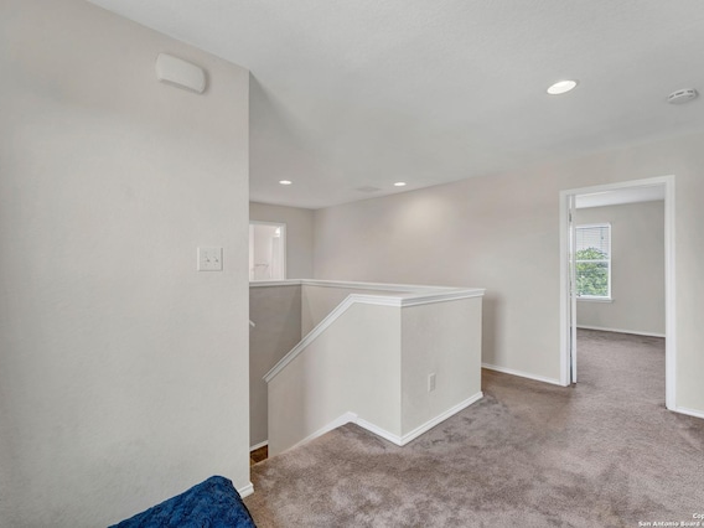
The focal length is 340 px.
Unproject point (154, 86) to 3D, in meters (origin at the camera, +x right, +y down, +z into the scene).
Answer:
(-0.88, -0.79, 1.53)

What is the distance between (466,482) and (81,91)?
2.63 meters

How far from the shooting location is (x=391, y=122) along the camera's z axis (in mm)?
2576

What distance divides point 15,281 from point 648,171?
4.23 metres

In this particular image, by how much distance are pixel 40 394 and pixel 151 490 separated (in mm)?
642

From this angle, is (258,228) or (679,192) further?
(258,228)

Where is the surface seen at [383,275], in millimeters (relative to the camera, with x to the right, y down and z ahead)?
(488, 182, 5350)

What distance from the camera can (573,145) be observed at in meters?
3.06

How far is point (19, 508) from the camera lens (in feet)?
4.03

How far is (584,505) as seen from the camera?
1744 millimetres

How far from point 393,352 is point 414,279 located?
2.64 metres

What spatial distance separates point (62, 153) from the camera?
131cm

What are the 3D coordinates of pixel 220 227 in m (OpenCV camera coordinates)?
(-0.66, -0.18, 1.72)

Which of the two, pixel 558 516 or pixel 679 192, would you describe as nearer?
pixel 558 516

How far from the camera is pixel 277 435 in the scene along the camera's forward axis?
11.7ft

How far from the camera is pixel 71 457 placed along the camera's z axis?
4.38 feet

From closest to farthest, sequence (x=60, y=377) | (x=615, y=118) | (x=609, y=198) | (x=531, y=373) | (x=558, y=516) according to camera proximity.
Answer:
(x=60, y=377), (x=558, y=516), (x=615, y=118), (x=531, y=373), (x=609, y=198)

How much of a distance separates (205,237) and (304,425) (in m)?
2.20

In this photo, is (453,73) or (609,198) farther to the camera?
(609,198)

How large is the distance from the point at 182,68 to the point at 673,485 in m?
3.31

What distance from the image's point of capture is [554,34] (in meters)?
1.58

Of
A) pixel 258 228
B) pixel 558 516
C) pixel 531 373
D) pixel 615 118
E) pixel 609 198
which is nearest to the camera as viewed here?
pixel 558 516

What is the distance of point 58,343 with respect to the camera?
131 centimetres
